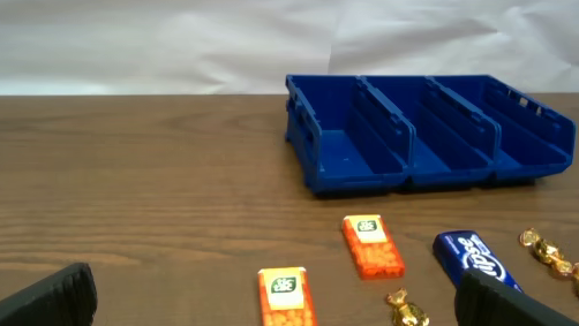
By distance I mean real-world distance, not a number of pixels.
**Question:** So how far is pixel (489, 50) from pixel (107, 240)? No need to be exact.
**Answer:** Straight-line distance, pixel (489, 50) to pixel (107, 240): 665mm.

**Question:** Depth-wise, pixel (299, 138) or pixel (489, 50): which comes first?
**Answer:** Checking pixel (299, 138) against pixel (489, 50), the one with less depth is pixel (299, 138).

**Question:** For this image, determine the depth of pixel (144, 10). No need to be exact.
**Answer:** Pixel (144, 10) sits 520mm from the camera.

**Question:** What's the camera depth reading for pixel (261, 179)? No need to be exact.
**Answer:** From the viewpoint of this photo, pixel (261, 179) is 426mm away.

